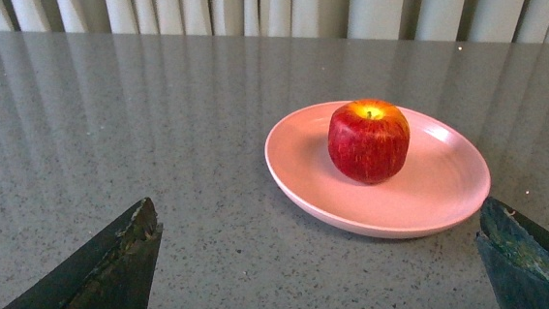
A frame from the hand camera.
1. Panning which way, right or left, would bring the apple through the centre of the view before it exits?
Right.
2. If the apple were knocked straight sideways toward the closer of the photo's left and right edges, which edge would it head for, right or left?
Right.
